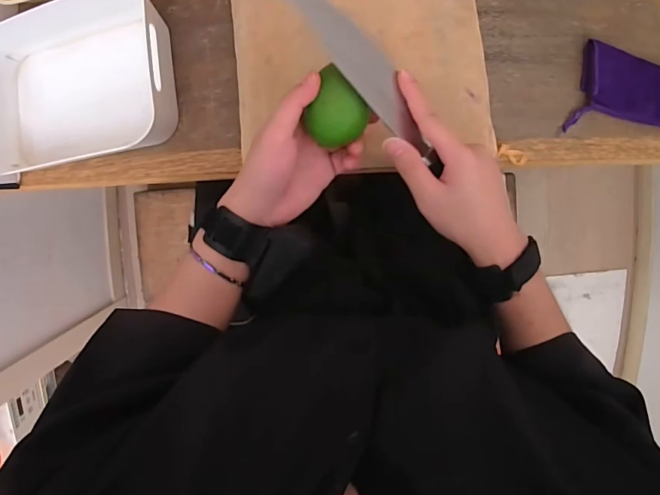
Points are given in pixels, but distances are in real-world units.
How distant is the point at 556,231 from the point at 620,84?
0.915m

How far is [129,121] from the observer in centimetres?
49.8

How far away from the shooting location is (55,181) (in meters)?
0.493

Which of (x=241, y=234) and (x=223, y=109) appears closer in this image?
(x=241, y=234)

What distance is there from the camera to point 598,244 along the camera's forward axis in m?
1.308

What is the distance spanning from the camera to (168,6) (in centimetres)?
45.7

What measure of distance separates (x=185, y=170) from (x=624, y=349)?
1.597 m

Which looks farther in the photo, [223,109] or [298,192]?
[223,109]

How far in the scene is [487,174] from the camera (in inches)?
13.91

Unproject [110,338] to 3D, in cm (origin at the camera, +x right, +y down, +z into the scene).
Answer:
(-18.7, 8.2, 36.3)

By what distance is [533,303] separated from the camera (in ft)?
1.184

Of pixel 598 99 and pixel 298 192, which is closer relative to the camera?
pixel 298 192

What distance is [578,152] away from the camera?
19.15 inches

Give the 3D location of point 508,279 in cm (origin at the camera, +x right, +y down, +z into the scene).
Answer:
(14.5, 2.8, 35.7)

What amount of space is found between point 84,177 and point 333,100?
0.332 m

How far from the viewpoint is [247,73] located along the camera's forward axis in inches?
17.63

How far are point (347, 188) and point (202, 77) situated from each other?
288mm

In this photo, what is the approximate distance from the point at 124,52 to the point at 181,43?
0.082 meters

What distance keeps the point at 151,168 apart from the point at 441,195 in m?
0.320

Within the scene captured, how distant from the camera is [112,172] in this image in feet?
1.610

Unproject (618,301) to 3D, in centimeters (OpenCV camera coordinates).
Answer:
(99.5, 21.0, 136.8)
